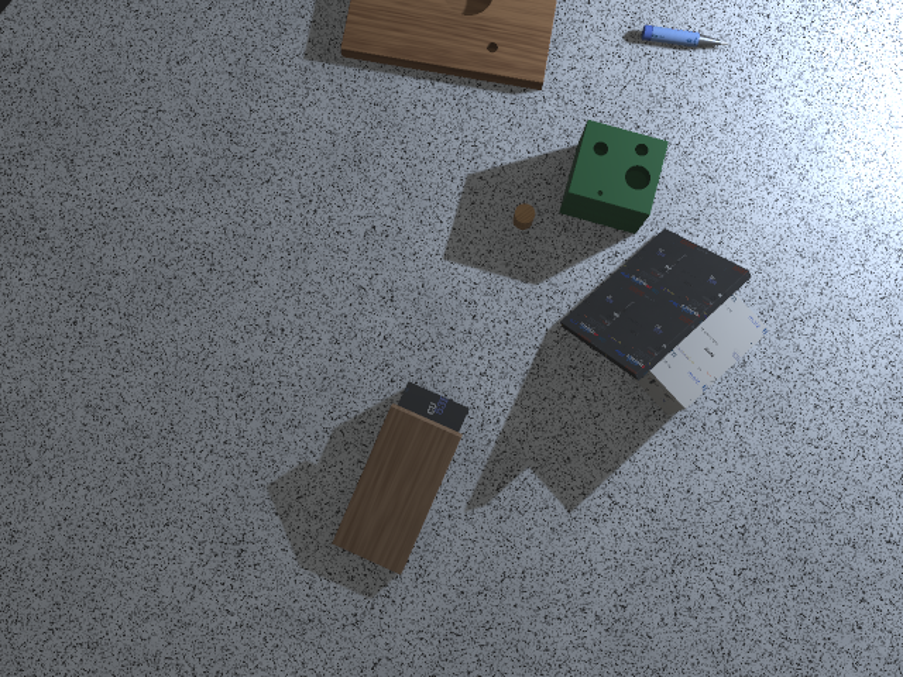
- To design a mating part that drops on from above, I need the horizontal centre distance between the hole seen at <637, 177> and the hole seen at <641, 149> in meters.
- 0.027 meters
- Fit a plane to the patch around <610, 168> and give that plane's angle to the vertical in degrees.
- 90°
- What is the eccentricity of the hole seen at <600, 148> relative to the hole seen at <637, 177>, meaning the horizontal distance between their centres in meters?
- 0.043 meters
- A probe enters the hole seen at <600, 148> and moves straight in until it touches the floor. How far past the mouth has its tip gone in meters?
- 0.018 meters
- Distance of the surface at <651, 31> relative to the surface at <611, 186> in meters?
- 0.193 meters
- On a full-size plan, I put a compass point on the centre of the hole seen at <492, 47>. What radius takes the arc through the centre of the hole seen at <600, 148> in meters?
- 0.155 meters
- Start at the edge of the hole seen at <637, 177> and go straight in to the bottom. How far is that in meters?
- 0.013 meters
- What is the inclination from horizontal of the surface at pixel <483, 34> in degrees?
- 0°
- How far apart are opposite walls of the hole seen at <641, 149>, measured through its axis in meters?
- 0.012 meters
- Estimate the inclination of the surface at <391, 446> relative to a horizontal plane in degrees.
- 16°
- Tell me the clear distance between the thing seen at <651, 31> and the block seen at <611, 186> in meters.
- 0.123 meters
